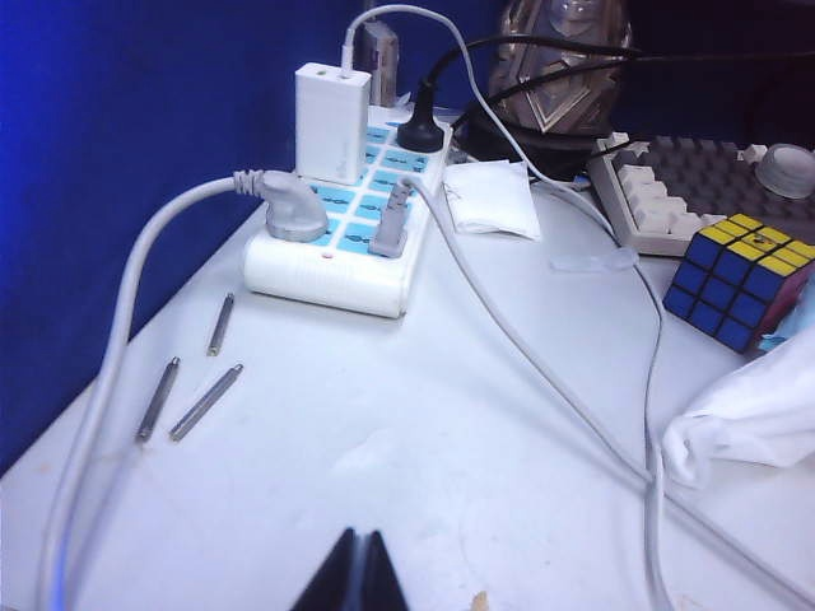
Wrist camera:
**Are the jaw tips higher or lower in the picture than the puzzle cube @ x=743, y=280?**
Lower.

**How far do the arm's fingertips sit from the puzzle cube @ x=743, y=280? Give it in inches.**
Roughly 12.4 inches.

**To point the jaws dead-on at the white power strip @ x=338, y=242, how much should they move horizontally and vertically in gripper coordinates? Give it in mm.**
40 millimetres to the left and 50 millimetres down.

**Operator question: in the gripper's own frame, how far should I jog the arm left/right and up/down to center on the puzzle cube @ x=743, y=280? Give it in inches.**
7.6 inches to the right and 2.7 inches down.

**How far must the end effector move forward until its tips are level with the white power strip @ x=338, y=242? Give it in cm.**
Roughly 24.5 centimetres.

